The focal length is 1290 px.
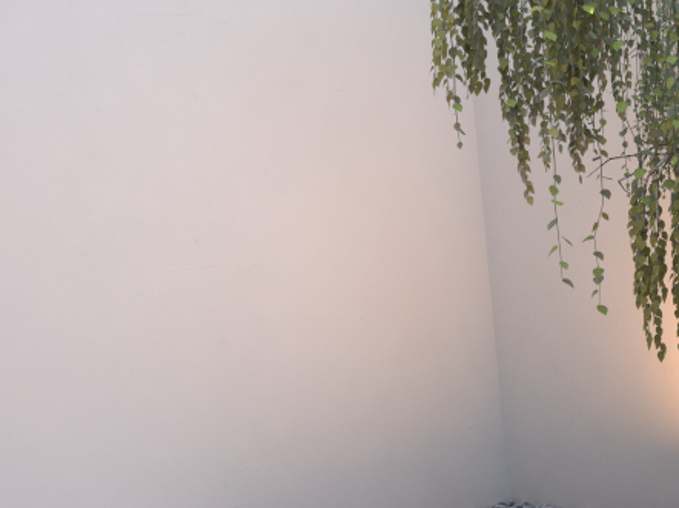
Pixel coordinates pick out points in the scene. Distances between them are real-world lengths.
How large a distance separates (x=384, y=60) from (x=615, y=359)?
151 centimetres

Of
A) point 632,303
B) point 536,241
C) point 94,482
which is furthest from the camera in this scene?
point 536,241

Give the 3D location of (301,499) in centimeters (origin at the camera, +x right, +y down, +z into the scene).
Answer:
(-13, 93, 497)

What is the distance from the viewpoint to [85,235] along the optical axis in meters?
4.58

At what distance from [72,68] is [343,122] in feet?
3.43

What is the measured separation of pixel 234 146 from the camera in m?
4.90

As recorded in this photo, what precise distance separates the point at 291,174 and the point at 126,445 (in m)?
1.16

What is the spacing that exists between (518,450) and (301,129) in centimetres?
163

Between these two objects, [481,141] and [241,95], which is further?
[481,141]

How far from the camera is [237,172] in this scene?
4.90 m

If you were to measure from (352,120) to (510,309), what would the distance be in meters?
1.03

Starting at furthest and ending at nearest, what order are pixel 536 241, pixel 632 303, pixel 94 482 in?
1. pixel 536 241
2. pixel 632 303
3. pixel 94 482

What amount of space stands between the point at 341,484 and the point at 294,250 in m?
0.92

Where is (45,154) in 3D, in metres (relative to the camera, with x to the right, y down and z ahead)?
(-0.93, -0.31, 4.52)

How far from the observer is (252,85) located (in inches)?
195

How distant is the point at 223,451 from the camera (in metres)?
4.81

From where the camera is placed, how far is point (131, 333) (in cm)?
464

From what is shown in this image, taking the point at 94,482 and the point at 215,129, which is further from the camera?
the point at 215,129

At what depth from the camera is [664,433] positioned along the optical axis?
4.76m

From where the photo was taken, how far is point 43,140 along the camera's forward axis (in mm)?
4525

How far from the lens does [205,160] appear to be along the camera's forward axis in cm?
483

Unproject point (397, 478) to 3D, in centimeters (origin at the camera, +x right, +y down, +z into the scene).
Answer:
(24, 90, 522)
